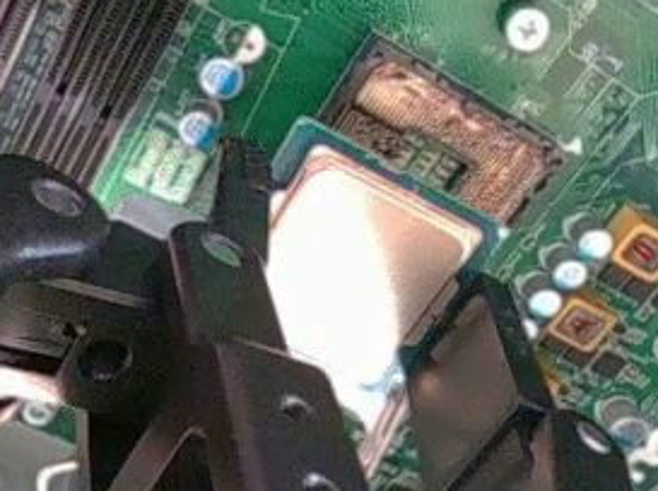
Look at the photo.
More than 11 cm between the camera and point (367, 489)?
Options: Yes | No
No
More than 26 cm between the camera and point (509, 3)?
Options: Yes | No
No
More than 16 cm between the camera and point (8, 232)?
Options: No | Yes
No
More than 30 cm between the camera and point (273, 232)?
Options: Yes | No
No
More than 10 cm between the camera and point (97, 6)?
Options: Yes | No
Yes
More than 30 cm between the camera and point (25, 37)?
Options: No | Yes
No
